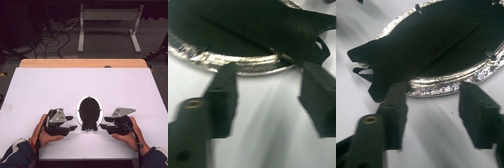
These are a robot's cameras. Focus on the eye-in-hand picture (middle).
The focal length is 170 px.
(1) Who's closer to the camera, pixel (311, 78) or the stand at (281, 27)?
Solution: Pixel (311, 78)
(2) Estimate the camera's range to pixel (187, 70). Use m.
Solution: 0.154 metres
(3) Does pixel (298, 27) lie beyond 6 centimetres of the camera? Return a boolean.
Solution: True
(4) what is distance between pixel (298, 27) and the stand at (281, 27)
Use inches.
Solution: 0.6 inches
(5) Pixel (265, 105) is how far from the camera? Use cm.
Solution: 13.3 centimetres
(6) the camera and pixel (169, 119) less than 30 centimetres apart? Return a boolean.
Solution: True
